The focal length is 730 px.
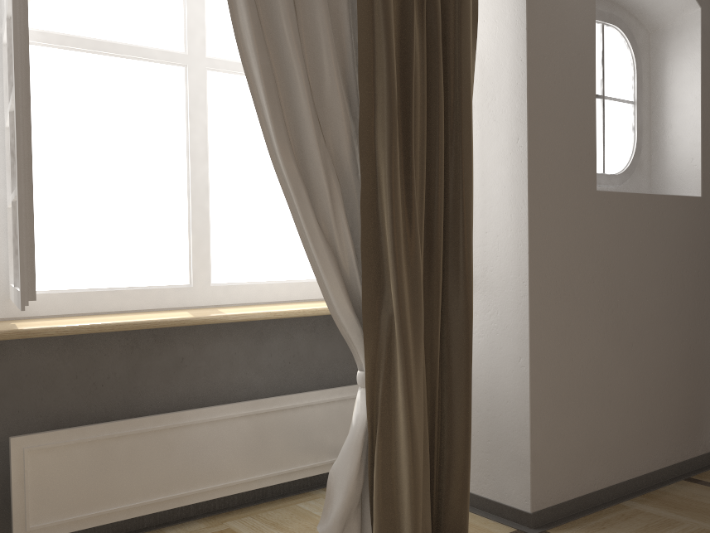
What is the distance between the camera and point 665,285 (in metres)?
3.22

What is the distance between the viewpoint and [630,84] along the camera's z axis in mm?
3494

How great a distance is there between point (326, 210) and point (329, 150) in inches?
8.0

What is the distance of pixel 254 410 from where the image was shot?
2.88 meters

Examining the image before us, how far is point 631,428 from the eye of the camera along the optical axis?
3074mm

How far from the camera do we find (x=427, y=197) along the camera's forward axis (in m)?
2.56

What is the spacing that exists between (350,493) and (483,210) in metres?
1.17

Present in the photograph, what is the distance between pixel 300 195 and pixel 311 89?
0.35 metres

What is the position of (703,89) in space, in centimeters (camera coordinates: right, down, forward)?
(159, -81, 341)

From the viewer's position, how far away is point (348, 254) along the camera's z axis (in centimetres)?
238

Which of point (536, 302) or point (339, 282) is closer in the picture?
point (339, 282)

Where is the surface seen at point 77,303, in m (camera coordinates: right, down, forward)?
(-1.02, 0.14, 2.67)

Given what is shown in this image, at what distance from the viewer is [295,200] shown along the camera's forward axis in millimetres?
2270

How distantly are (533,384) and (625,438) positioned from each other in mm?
645

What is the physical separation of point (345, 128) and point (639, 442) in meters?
1.85

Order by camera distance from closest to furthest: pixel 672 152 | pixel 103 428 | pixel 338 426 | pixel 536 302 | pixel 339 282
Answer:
pixel 339 282
pixel 103 428
pixel 536 302
pixel 338 426
pixel 672 152

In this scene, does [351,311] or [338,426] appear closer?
[351,311]

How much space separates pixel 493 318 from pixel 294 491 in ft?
3.71

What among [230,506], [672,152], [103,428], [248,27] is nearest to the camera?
[248,27]

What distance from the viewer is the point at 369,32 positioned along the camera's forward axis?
2.35 metres

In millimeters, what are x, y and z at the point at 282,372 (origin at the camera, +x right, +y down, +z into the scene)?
(-307, 447, 3084)

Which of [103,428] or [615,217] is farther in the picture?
[615,217]

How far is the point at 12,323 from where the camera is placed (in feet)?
7.87
